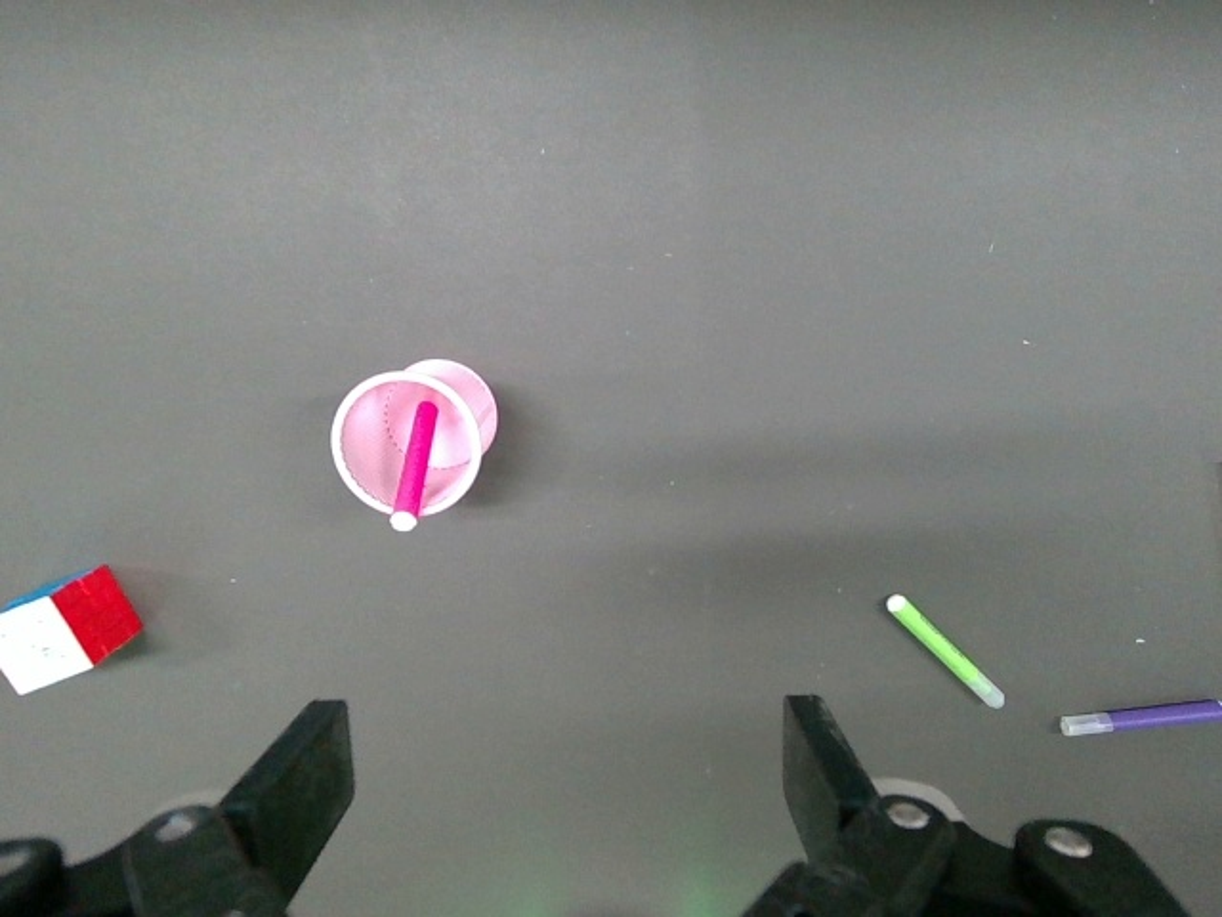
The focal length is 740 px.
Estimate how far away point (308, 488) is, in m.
0.551
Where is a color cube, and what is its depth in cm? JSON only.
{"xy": [62, 629], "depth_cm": 51.4}
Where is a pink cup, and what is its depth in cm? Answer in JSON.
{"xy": [371, 430], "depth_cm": 49.9}
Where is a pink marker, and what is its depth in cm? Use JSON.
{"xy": [409, 497], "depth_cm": 44.4}
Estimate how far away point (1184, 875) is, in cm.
65.6
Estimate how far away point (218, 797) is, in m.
0.620
